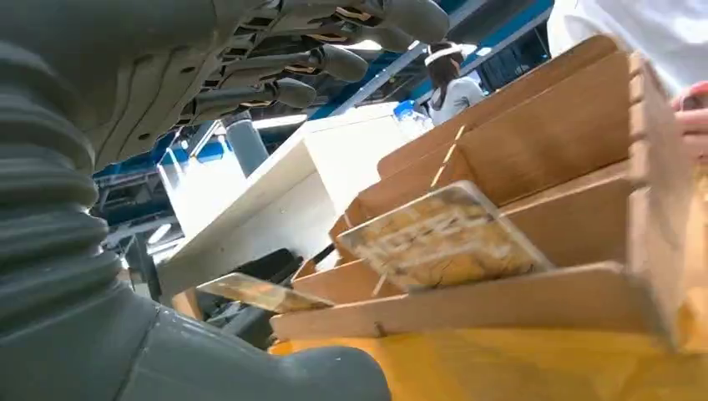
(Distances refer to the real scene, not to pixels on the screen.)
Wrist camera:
Prompt: dist the spot at pixel x=459, y=208 to the spot at pixel x=436, y=219?
Response: About 0.7 cm

Prompt: Say the depth of the spot at pixel x=263, y=338.
Response: About 44.0 cm

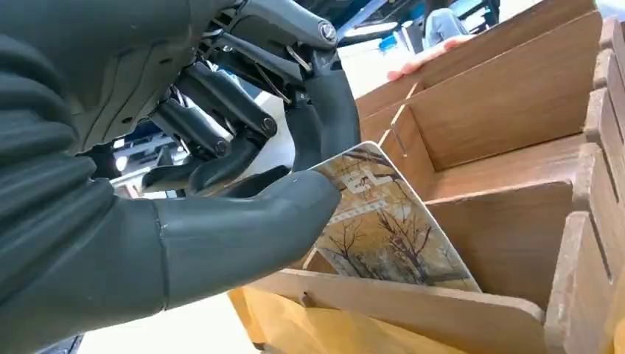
Prompt: dist the spot at pixel x=449, y=212 to the spot at pixel x=550, y=136?
Response: About 10.5 cm

Prompt: Say the depth of the spot at pixel x=550, y=136.
Response: About 16.0 cm

